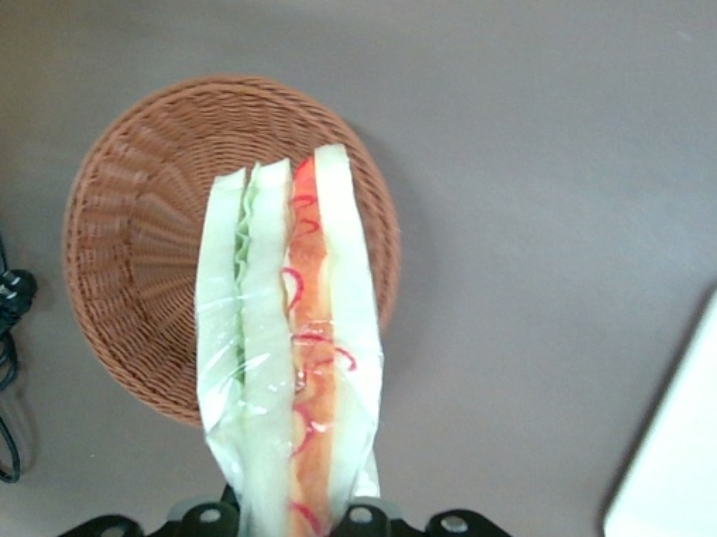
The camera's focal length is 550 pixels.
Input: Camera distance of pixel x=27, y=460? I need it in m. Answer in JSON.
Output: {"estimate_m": 0.549}
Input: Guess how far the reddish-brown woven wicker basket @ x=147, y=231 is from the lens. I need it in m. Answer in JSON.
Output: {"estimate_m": 0.499}
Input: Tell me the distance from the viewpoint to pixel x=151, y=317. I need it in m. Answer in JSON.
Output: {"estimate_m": 0.502}
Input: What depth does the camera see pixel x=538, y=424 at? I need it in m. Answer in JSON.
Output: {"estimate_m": 0.472}
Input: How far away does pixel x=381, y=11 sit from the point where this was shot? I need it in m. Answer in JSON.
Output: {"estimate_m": 0.468}
